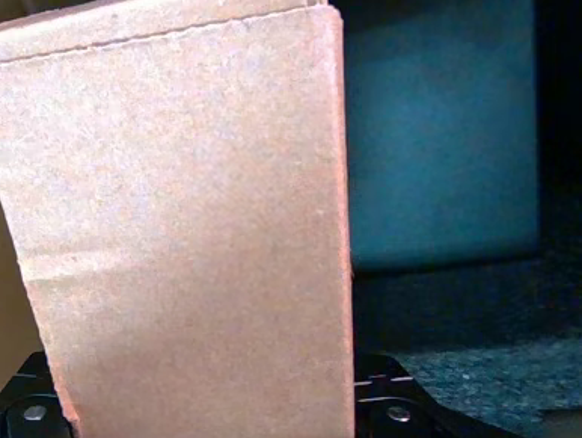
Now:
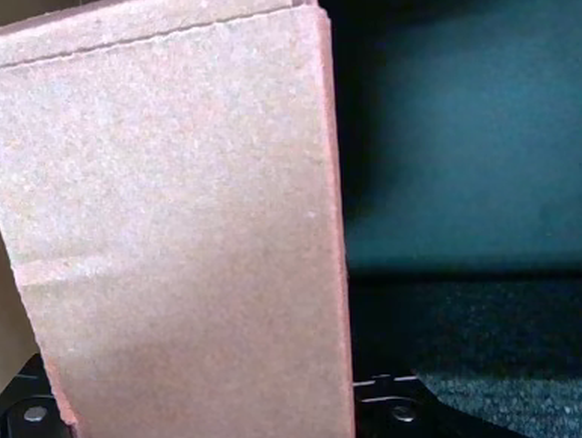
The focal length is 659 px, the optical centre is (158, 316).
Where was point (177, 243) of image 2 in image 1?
moved
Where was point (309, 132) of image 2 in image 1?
moved
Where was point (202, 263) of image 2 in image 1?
moved
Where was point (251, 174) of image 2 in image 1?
moved
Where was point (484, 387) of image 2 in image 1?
hidden
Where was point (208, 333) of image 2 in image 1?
moved
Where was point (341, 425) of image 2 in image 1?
on the gripper
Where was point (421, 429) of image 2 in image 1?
on the gripper
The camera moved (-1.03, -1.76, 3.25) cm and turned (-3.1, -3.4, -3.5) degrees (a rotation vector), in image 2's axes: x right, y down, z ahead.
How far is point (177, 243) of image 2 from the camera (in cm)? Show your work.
Same point in image 1: it moved, so can't triangulate
Estimated depth: about 11.0 cm
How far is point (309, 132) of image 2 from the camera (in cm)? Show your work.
Same point in image 1: it moved, so can't triangulate
Estimated depth: about 9.8 cm
